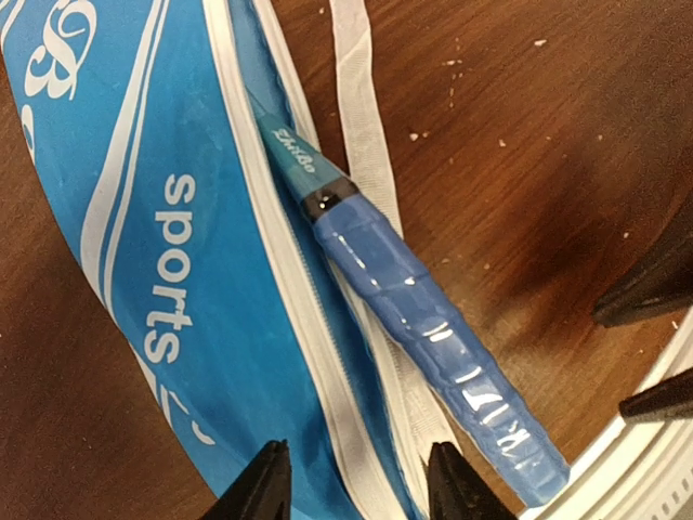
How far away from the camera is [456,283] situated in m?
0.159

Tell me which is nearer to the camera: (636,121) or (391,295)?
(391,295)

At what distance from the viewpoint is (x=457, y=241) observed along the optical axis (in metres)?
0.160

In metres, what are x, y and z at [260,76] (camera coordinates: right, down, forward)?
(-0.044, -0.090, 0.149)

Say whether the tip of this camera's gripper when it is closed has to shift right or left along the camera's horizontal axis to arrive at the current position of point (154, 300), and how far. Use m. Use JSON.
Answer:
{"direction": "left", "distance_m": 0.083}

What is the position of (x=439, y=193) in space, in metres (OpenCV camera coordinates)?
(0.038, -0.035, 0.160)

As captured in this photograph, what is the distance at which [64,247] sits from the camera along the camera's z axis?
0.159 meters

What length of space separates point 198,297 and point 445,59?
164mm

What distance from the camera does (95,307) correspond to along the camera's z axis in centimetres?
15.9

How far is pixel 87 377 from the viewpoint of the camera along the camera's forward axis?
0.517 ft

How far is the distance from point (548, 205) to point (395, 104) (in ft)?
0.293

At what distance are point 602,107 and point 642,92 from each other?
4.5cm

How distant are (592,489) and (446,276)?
0.523 ft

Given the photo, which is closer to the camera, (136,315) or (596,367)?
(136,315)

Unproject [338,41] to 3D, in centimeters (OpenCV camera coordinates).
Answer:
(-0.9, -11.8, 16.2)

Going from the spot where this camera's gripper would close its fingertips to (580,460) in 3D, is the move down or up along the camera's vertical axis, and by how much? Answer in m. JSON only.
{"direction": "down", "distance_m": 0.053}

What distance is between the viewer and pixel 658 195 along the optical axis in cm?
16.1

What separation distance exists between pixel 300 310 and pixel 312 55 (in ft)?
0.420

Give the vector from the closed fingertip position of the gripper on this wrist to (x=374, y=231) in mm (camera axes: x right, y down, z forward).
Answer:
(5, -67, 36)

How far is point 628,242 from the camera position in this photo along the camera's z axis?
16.0 cm

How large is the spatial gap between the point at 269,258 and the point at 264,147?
44 mm

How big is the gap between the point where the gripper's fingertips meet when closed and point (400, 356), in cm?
6.2

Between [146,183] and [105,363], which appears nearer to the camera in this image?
[146,183]

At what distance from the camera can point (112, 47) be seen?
13.6 centimetres

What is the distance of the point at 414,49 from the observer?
0.533 ft
